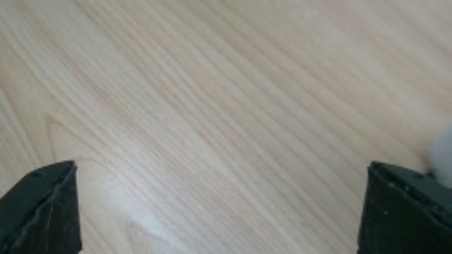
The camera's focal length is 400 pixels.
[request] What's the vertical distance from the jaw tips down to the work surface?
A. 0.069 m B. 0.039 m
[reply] A
